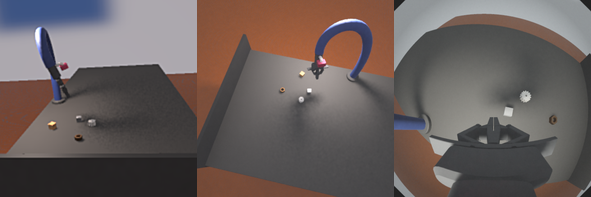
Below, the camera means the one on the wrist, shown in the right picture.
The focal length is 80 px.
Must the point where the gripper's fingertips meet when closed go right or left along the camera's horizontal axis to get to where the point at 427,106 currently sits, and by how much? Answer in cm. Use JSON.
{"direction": "left", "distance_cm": 30.2}

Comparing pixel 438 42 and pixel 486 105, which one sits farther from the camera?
pixel 438 42

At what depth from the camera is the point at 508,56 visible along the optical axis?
35.5 centimetres

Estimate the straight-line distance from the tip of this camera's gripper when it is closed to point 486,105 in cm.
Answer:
14.4

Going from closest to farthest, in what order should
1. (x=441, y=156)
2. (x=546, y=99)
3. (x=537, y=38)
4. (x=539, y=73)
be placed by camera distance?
(x=546, y=99), (x=539, y=73), (x=537, y=38), (x=441, y=156)

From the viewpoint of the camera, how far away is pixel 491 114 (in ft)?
0.91

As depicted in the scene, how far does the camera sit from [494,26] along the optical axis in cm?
46.9

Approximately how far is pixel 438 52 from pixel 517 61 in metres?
0.50

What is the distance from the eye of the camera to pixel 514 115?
0.27m

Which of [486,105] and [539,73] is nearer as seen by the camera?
[486,105]

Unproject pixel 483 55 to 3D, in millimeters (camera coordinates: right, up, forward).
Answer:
(-44, 209, 361)

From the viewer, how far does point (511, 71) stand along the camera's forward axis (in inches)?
12.88

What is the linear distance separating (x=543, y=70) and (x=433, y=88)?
54.4cm

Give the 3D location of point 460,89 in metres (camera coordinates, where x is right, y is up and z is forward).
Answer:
(-0.131, 0.038, 0.311)

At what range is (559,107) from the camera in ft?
0.90

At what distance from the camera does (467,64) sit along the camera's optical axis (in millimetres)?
348

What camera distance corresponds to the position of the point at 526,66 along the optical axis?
335 millimetres

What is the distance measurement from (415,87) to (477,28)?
1.998ft

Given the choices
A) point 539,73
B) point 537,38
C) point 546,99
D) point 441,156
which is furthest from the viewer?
point 441,156

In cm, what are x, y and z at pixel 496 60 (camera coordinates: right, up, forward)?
(1.7, 17.4, 34.8)

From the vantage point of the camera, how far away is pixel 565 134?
0.23 meters

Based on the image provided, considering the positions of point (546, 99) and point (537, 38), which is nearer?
point (546, 99)

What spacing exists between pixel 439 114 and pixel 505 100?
271mm

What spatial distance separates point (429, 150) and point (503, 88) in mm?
1746

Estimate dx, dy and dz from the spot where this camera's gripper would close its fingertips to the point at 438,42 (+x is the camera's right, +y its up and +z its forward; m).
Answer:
(-0.435, 0.491, 0.299)

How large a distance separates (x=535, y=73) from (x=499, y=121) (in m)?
0.26

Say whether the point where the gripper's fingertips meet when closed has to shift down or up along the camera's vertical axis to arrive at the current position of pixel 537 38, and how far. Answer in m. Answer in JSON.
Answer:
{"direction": "up", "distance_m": 0.482}
